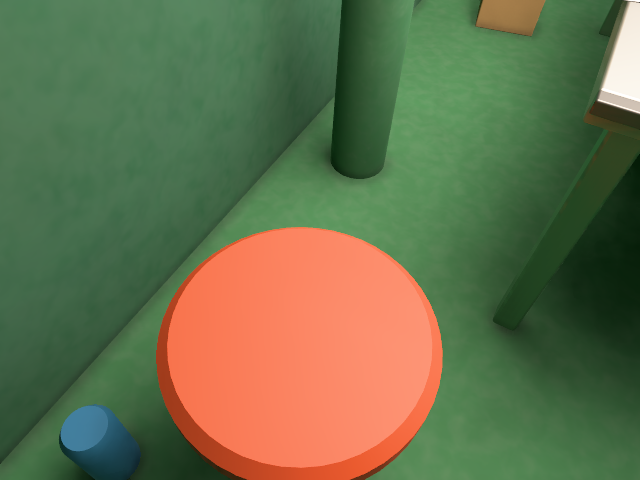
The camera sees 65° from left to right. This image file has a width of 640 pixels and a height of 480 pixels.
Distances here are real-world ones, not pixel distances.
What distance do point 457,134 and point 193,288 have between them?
126.9 centimetres

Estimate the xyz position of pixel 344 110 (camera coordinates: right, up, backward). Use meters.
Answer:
(0.070, 0.371, -1.427)

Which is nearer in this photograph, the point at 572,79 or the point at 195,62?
the point at 195,62

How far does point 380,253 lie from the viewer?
0.858m

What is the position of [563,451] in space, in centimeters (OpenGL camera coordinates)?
(53.4, -46.3, -109.1)

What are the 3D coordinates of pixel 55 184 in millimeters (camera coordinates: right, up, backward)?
(-461, 97, -868)

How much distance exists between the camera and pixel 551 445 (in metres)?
1.098

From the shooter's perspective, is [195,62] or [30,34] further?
[195,62]

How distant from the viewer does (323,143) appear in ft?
5.593

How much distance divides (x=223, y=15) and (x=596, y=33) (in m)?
1.919

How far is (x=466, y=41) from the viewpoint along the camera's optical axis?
85.27 inches

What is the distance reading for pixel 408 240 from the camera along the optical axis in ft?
4.755

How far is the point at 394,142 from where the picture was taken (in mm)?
1723

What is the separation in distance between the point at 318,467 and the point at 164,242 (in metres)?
0.775

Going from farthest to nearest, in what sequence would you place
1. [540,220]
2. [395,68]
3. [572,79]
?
[572,79] > [540,220] > [395,68]

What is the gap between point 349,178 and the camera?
1.602 meters

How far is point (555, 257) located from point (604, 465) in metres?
0.469

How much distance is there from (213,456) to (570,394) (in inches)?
35.42

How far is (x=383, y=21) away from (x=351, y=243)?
63.0 cm

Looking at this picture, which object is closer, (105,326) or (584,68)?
(105,326)

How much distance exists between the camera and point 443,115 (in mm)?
1829

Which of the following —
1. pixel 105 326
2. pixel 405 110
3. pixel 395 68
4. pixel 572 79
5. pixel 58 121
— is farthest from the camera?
pixel 572 79

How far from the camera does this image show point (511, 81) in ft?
6.514
